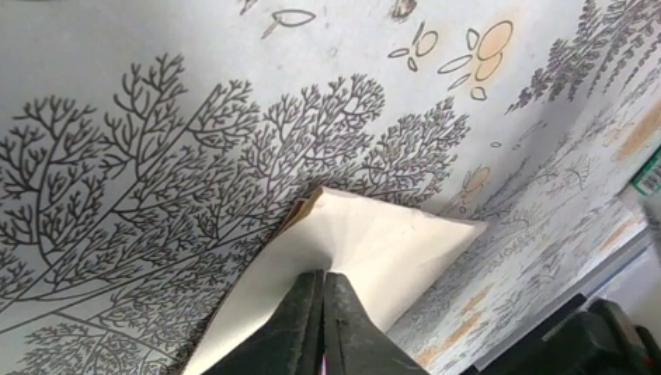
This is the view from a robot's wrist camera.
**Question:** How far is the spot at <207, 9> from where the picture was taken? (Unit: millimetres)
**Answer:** about 75 millimetres

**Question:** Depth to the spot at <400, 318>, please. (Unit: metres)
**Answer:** about 0.232 metres

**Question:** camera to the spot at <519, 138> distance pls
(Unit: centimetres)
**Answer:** about 18.1 centimetres

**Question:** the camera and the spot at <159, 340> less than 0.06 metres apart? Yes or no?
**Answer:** no

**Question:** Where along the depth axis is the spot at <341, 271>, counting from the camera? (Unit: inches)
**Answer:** about 6.2 inches

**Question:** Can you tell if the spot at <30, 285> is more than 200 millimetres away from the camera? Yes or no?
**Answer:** no

